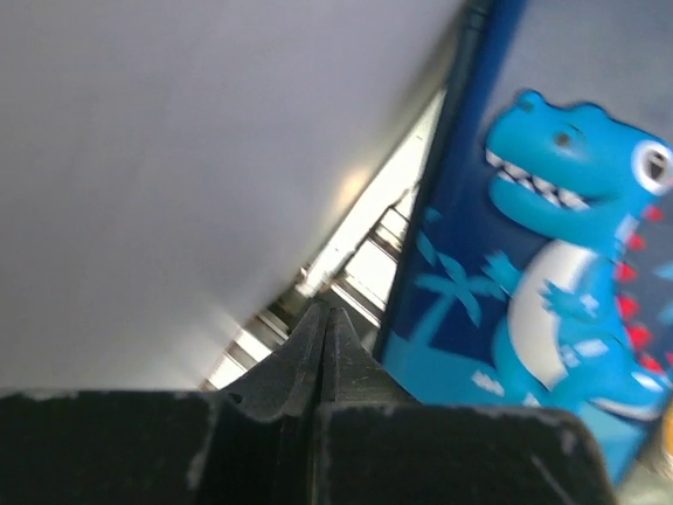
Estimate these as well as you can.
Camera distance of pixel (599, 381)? 140 mm
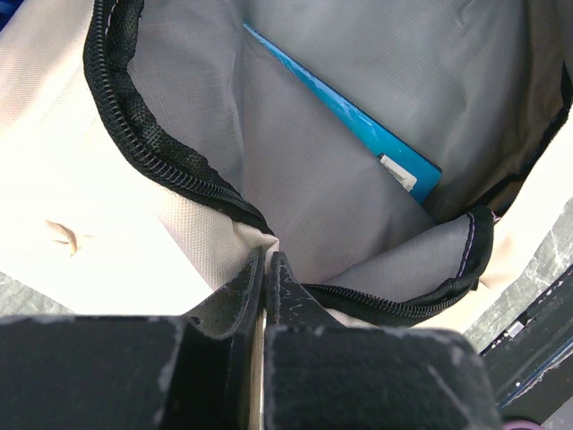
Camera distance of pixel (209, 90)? 211 mm
